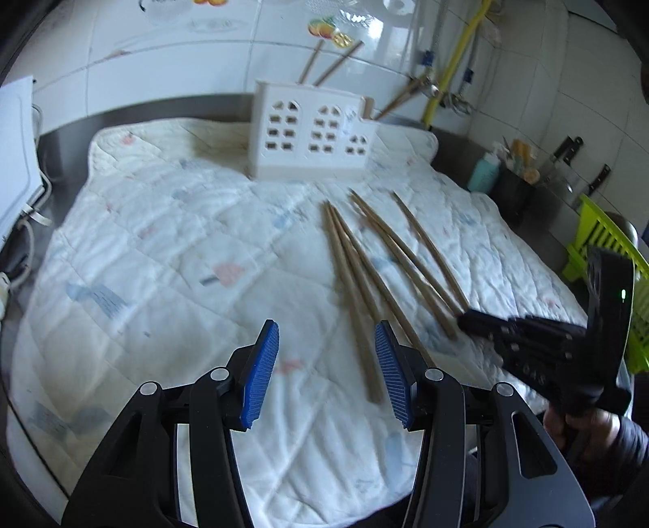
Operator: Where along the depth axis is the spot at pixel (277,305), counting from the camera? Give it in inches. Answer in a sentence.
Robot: The camera is 7.3 in from the spot at pixel (277,305).
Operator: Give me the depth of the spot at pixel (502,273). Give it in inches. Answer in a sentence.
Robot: It's roughly 11.3 in from the lens.
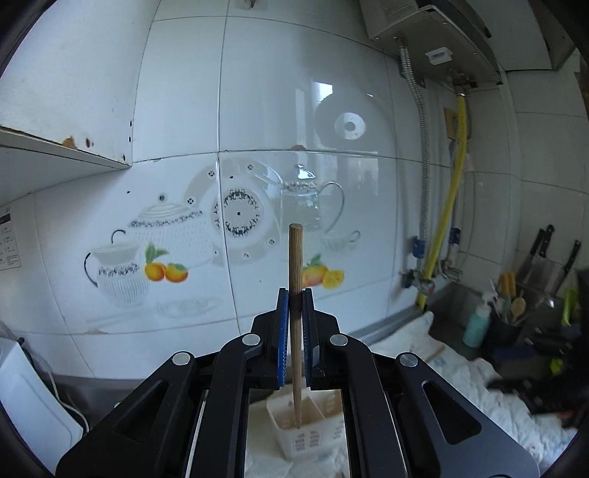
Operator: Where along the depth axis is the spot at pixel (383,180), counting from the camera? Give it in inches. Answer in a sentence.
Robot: The camera is 15.6 in from the spot at pixel (383,180).
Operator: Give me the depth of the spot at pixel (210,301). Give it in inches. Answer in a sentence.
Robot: It's roughly 12.4 in from the lens.
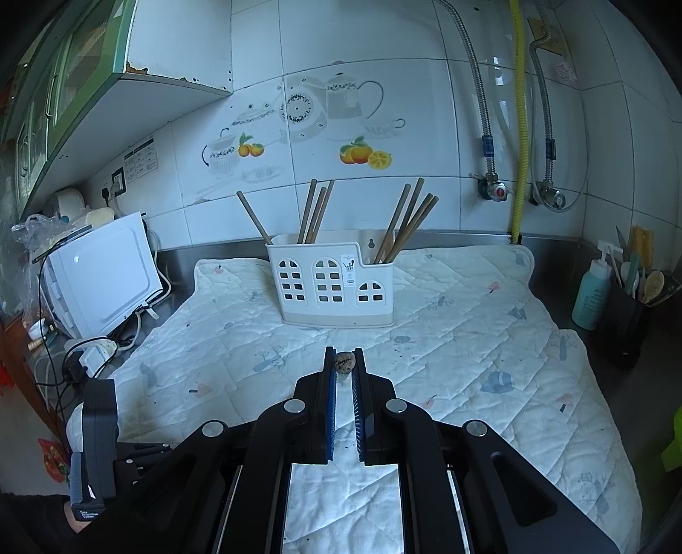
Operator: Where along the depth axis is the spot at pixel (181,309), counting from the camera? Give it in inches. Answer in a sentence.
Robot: The camera is 21.1 in from the spot at pixel (181,309).
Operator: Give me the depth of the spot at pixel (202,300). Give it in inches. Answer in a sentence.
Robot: It's roughly 22.1 in from the lens.
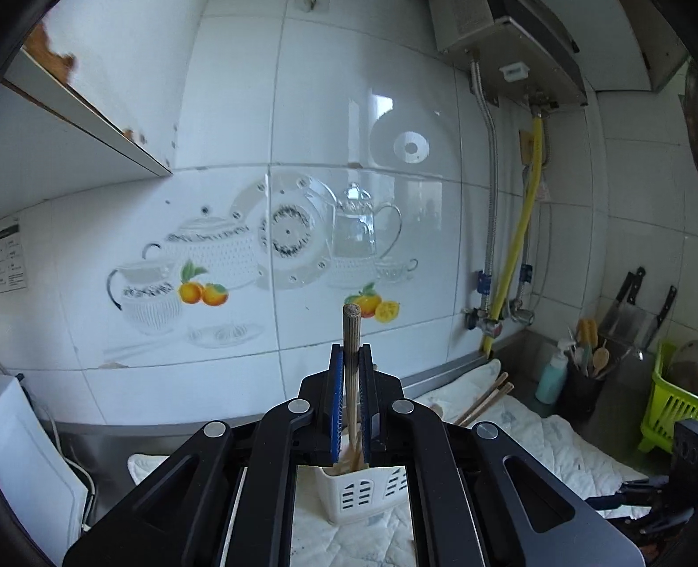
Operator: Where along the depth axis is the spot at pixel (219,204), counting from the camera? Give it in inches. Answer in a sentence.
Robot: The camera is 11.6 in from the spot at pixel (219,204).
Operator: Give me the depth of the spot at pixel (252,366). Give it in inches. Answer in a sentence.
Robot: It's roughly 14.1 in from the lens.
